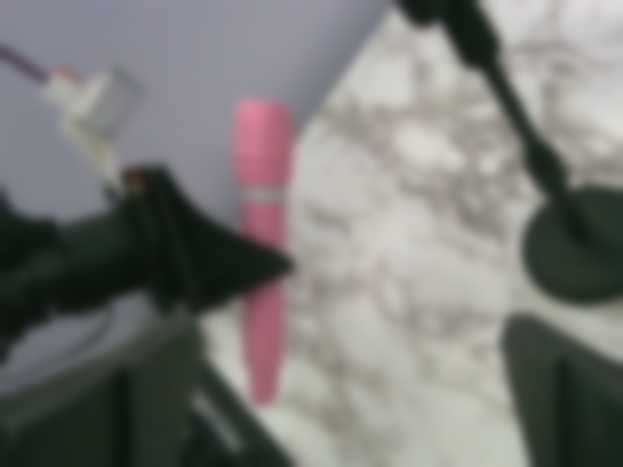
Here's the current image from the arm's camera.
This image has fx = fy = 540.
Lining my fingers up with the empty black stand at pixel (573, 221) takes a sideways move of 0.164 metres to the right.
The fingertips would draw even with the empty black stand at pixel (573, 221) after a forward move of 0.207 metres.
